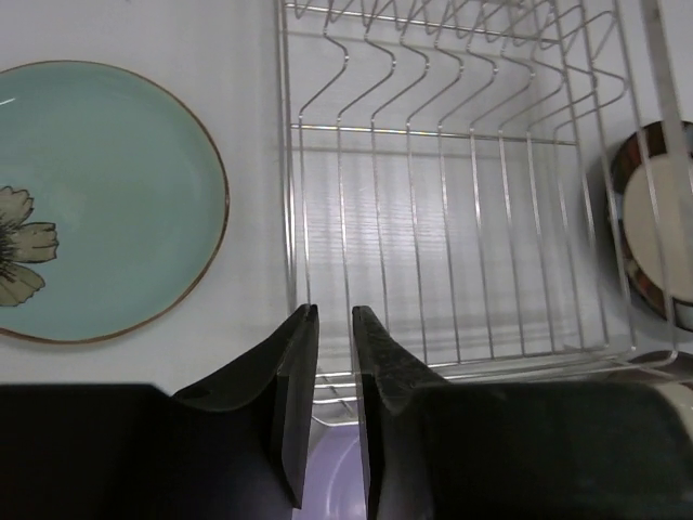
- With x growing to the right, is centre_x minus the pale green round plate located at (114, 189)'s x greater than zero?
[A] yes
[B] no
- A
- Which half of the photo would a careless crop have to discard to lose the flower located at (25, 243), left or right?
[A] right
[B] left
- B
